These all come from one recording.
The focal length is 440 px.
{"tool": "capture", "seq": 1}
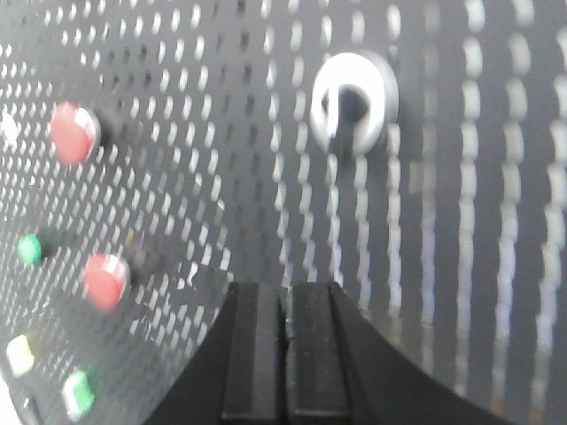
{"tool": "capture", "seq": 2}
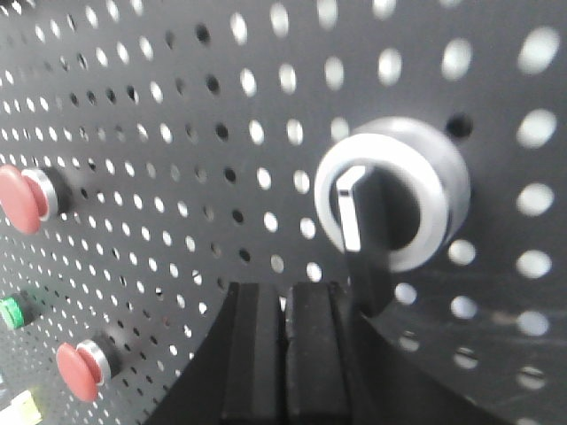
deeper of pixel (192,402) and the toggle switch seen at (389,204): toggle switch seen at (389,204)
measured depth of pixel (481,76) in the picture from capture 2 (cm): 11
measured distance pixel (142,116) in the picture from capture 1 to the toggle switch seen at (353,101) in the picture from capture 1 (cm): 15
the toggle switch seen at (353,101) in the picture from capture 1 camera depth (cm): 20
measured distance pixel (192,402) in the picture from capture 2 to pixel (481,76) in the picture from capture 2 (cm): 9
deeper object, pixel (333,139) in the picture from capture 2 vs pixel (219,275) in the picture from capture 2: pixel (219,275) in the picture from capture 2
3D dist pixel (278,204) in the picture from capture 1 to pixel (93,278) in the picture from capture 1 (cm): 17
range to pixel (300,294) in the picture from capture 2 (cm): 11
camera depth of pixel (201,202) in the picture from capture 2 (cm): 18
